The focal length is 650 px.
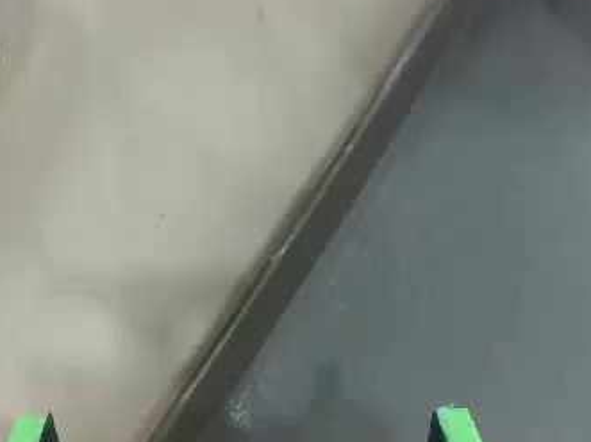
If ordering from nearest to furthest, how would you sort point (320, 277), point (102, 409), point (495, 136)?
point (102, 409), point (320, 277), point (495, 136)

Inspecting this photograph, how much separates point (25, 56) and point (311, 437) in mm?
193

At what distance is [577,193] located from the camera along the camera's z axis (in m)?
0.29

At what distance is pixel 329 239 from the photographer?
0.26 meters

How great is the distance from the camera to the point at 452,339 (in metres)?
0.26

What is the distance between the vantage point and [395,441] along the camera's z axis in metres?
0.25

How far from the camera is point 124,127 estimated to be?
9.81 inches

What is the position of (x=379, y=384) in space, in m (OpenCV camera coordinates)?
(0.034, 0.065, 0.253)

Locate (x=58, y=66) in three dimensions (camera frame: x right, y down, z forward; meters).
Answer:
(-0.096, -0.064, 0.247)

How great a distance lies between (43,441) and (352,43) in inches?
8.52

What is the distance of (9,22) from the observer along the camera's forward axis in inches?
9.64

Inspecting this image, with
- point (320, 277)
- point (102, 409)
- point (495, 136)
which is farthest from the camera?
point (495, 136)

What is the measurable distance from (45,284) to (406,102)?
0.537ft

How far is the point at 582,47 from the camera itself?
30.9cm

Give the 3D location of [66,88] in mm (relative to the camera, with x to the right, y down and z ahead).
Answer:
(-91, -54, 246)

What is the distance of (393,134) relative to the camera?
0.888 ft

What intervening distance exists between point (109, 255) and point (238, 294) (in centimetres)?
5.2

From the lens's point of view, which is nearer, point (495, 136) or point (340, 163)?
point (340, 163)

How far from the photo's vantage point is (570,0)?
298mm

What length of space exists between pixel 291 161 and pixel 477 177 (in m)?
0.08

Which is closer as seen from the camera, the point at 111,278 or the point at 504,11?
the point at 111,278

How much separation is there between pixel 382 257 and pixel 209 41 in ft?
0.38

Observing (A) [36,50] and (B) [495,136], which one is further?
(B) [495,136]
